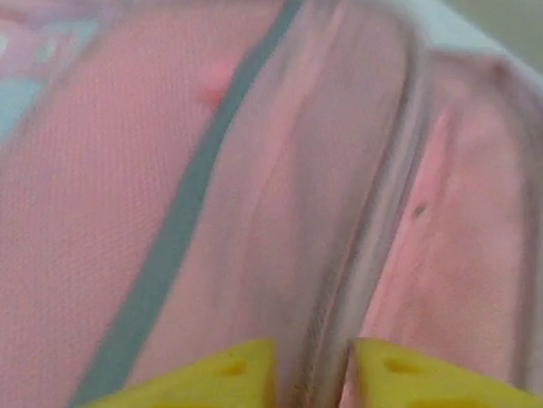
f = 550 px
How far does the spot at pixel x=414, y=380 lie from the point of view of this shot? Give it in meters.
About 0.075 meters.
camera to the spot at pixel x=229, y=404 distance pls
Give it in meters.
About 0.072 meters.
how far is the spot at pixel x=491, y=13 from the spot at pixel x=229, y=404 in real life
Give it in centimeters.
56.9 centimeters
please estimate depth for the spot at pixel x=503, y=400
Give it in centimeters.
6.9 centimeters, roughly.
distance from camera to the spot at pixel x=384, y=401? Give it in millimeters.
That's 70 millimeters.
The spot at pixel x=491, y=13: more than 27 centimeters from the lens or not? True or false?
true
